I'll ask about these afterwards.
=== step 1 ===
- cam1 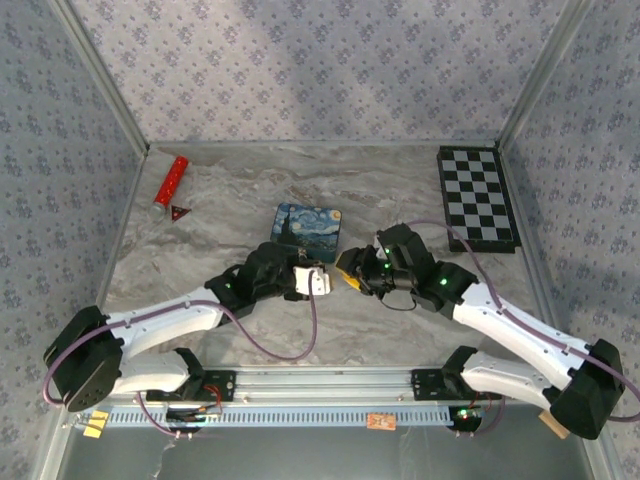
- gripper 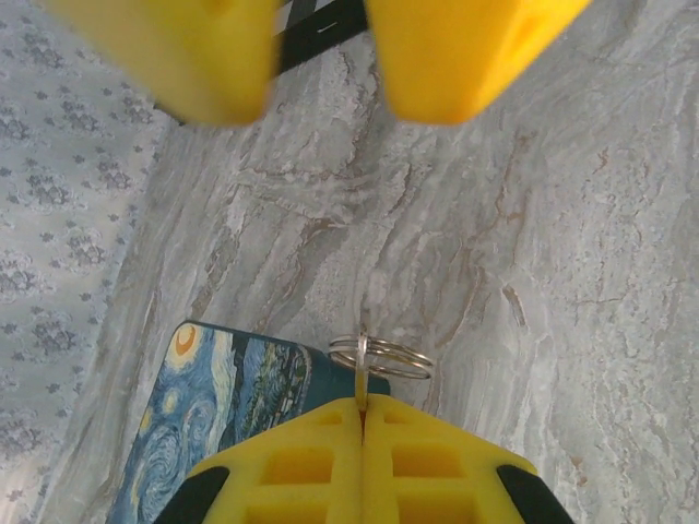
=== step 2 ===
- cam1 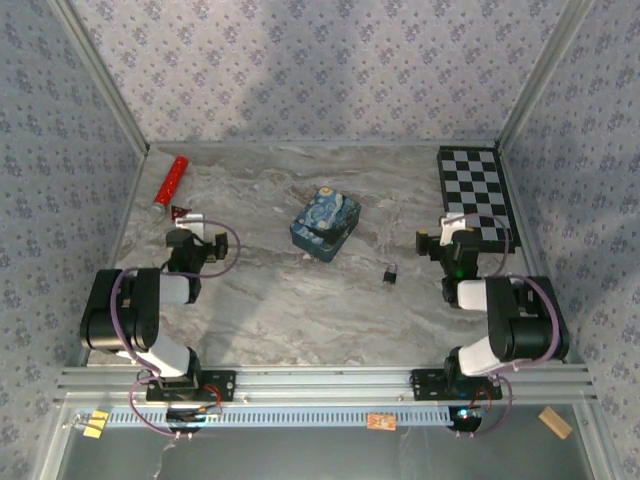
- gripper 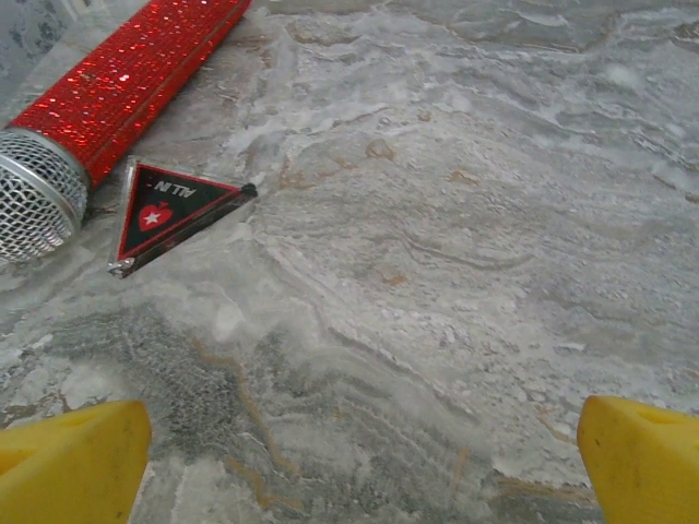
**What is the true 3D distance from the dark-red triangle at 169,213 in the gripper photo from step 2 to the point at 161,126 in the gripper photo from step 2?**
7.1 cm

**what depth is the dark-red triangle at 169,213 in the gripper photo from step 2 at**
18.6 cm

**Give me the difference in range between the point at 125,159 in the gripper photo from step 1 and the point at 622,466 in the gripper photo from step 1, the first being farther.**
43.3 cm

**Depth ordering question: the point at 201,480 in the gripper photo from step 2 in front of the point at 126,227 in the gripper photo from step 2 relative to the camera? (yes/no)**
Yes

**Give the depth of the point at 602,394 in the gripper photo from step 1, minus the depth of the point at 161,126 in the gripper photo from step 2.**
-4.2 cm

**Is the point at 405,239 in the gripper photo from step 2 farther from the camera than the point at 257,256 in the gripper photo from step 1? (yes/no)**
No

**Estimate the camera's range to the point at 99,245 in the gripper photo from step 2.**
18.4 cm

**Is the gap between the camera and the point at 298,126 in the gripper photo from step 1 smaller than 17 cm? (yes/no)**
No

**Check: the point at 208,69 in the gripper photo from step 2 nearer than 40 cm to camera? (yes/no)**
Yes

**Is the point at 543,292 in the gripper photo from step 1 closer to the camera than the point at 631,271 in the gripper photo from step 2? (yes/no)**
No

